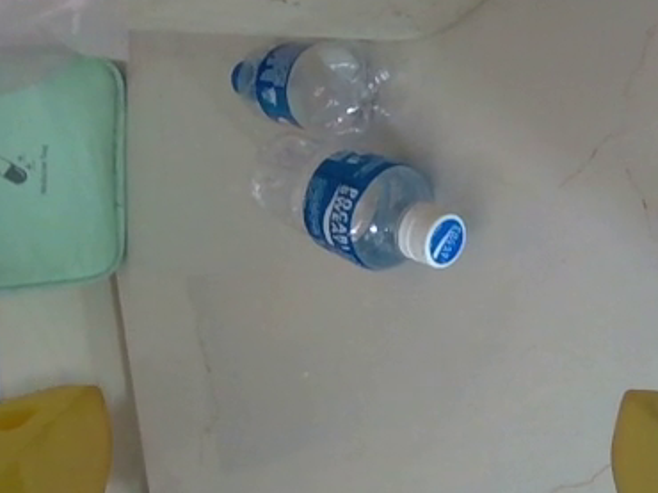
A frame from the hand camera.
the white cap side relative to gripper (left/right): right
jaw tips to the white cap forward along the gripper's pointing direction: 23.3cm
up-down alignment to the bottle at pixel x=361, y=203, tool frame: 11.0cm down
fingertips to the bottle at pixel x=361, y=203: 28.0cm
